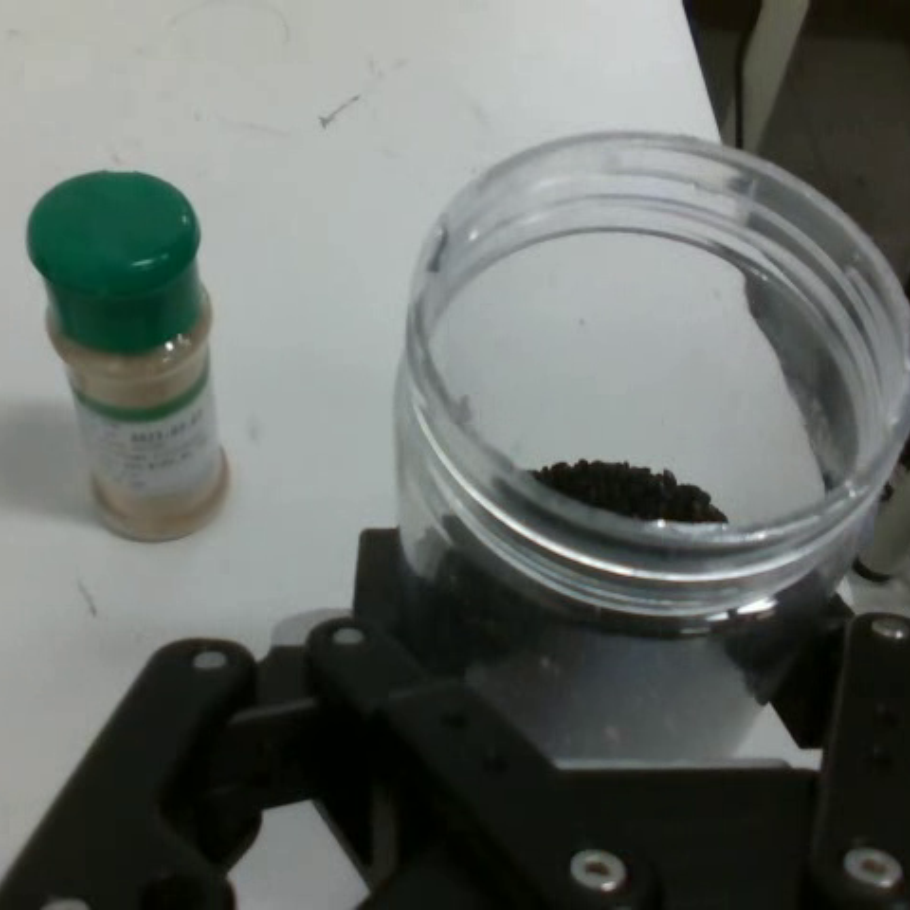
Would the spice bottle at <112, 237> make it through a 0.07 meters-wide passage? Yes.
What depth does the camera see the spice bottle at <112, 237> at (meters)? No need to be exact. 0.24 meters.
